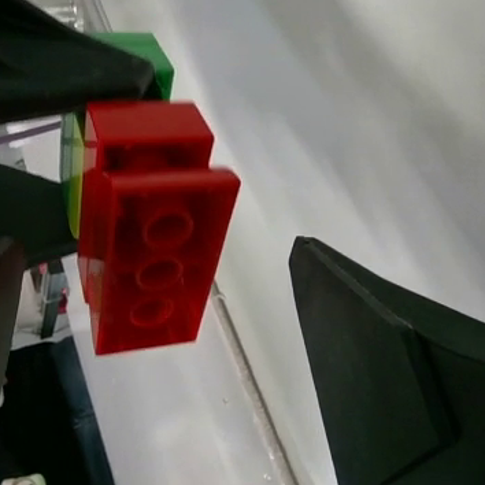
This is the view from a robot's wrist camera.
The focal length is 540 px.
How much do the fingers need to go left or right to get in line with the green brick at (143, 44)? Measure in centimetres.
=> 0.4 cm left
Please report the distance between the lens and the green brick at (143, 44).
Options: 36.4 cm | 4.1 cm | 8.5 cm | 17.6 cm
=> 17.6 cm
